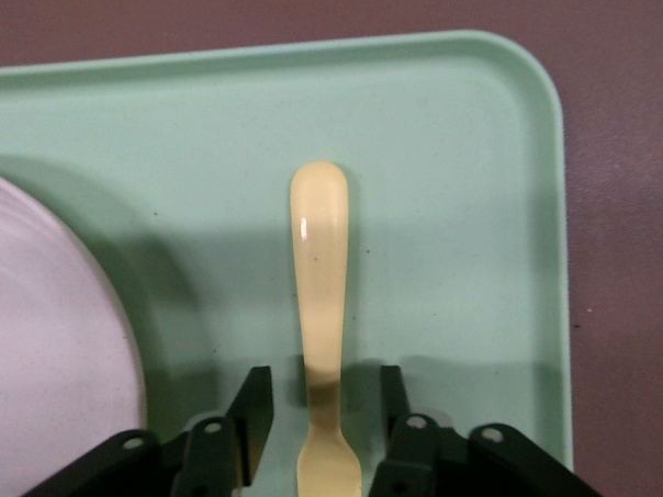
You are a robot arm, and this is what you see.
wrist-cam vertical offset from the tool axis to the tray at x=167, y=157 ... up by 90 millimeters
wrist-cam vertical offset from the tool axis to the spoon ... down by 25 millimeters
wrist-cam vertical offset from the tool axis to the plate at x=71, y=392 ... down by 5 millimeters
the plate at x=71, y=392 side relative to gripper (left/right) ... left
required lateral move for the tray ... left
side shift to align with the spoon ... right by 1 millimeter
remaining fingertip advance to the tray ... 16 millimeters
